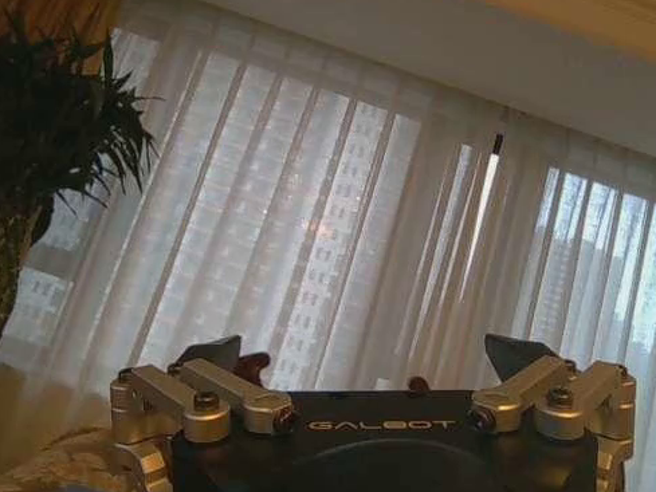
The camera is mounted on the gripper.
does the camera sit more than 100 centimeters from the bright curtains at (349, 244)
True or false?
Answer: True.
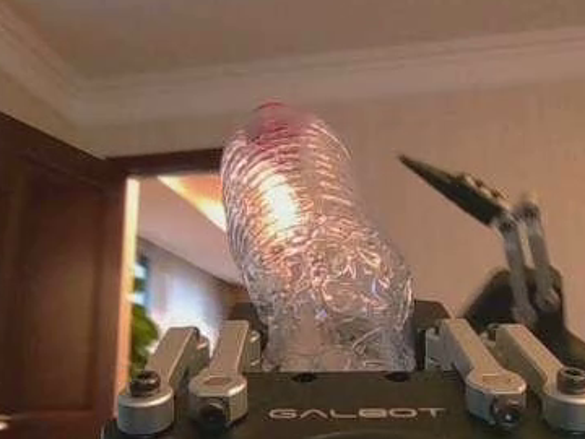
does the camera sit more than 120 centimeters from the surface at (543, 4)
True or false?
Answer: True.
